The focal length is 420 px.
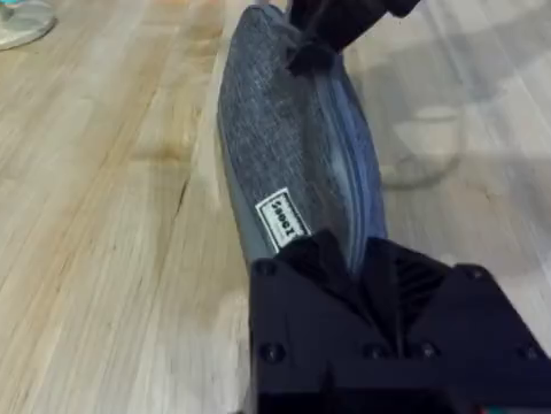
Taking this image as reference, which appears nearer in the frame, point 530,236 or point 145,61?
point 530,236

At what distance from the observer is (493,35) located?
0.45 meters

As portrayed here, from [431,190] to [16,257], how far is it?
27.6 cm

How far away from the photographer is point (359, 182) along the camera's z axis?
20.0 cm

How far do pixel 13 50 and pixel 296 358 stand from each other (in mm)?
439

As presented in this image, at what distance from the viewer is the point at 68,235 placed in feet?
0.85

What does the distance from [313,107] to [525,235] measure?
0.548 ft

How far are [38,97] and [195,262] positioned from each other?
0.746 feet

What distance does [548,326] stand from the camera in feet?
0.79

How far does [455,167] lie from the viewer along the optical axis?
319 mm

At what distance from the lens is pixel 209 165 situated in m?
0.30

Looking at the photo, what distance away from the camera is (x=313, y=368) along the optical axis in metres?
0.10

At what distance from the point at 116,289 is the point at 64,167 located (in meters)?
0.12

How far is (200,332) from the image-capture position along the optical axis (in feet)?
0.73

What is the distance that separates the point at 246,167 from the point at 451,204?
0.15 metres

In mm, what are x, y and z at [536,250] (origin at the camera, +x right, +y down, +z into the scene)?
(161, 27, 273)

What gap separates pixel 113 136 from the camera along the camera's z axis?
1.055ft

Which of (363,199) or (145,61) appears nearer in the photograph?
(363,199)

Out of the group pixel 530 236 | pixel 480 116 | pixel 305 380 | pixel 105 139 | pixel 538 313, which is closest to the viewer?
pixel 305 380

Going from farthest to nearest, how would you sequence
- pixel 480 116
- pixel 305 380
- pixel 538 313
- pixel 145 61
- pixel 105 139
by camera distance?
pixel 145 61, pixel 480 116, pixel 105 139, pixel 538 313, pixel 305 380

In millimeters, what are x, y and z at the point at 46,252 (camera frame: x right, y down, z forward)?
(-142, 28, 249)

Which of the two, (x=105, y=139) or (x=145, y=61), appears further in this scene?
(x=145, y=61)

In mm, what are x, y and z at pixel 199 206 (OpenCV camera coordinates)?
(-52, 0, 280)
